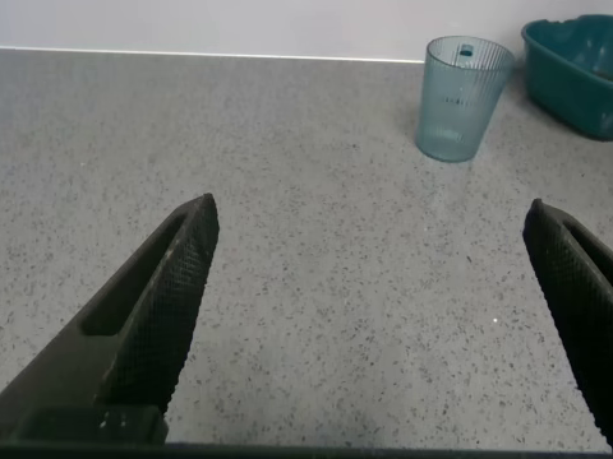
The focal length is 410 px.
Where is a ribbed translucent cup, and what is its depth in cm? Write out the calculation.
Pixel: (451, 114)
Edge pixels: (457, 161), (472, 37)
Apparent span = sqrt((472 - 457)^2 + (161 - 37)^2) = 125 px
Physical span: about 13.0 cm
Depth = focal length * physical span / apparent span = 410 * 13.0 / 125 = 42.6 cm
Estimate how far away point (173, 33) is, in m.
0.61
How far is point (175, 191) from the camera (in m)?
0.40
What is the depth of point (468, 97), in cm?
39.0
